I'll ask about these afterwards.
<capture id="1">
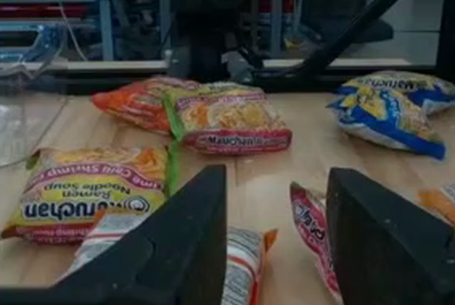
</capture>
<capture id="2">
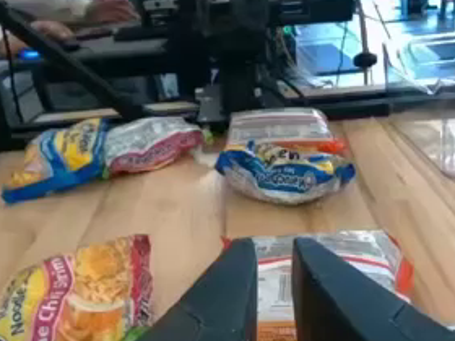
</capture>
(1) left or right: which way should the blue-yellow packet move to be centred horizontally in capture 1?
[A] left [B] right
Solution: A
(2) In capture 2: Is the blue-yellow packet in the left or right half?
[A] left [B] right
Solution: A
